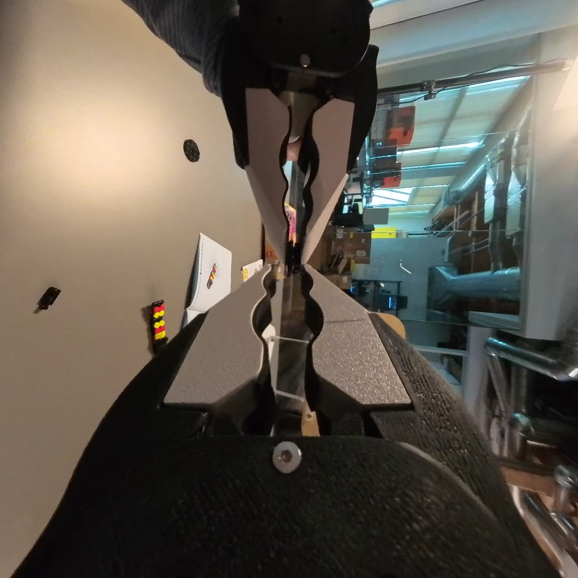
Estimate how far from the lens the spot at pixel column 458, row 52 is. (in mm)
2618 mm
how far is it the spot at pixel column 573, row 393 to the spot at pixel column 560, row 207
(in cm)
195.4 cm
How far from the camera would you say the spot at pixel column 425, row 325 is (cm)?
489.9 cm
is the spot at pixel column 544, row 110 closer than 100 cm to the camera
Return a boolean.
false
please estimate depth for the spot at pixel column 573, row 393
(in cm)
257.0 cm
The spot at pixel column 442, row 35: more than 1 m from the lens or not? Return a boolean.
true
